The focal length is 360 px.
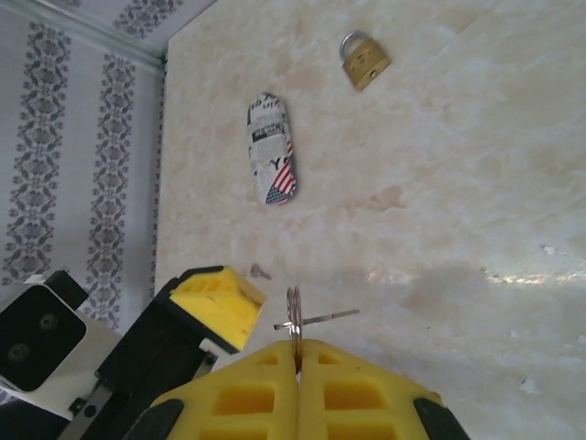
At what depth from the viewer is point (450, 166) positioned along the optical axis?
1.184 ft

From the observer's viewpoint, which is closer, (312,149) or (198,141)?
(312,149)

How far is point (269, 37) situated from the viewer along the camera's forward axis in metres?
0.56

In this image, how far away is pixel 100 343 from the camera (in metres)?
0.21

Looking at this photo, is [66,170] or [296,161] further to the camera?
[66,170]

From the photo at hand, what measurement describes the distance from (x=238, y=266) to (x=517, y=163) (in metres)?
0.39

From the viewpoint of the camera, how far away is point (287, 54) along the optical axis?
53.2 centimetres

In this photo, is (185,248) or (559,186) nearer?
(559,186)

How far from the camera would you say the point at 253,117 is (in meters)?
0.51

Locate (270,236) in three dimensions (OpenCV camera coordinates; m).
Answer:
(-0.033, 0.019, 0.521)

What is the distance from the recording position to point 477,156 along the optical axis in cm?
34.4

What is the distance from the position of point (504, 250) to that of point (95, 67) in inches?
32.55

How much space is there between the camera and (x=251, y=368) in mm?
75

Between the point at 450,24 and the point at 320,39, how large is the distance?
0.18 meters

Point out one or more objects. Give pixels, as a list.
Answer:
- key (320, 319)

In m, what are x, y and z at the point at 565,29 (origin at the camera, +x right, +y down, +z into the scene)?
(0.234, -0.166, 0.306)

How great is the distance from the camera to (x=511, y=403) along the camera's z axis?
0.31 m

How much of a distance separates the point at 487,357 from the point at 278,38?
504 millimetres
